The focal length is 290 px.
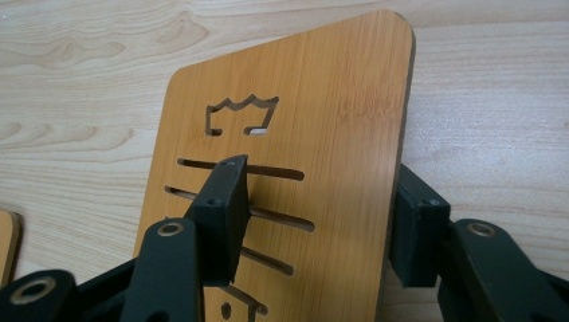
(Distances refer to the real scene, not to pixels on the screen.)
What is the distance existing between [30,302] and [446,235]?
8.4cm

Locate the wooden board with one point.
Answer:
[322,126]

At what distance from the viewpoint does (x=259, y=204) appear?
0.314ft

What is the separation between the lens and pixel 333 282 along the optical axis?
0.076 m

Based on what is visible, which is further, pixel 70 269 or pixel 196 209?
pixel 70 269

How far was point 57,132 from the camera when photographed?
0.208 meters

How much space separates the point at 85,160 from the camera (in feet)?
0.633

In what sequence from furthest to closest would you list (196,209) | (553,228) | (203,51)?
1. (203,51)
2. (553,228)
3. (196,209)

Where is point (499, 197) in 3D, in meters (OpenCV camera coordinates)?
(0.082, 0.014, 0.110)

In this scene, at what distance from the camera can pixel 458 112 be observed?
0.391ft

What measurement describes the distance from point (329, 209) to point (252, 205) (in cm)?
2.8

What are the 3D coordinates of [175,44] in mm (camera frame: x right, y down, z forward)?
(-67, -71, 179)

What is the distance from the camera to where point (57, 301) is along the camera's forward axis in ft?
0.160

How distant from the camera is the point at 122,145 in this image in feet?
0.599

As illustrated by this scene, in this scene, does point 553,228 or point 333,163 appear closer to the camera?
point 333,163

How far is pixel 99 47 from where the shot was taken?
204 millimetres

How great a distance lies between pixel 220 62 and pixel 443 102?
0.096 meters

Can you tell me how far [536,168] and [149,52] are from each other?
20.9cm
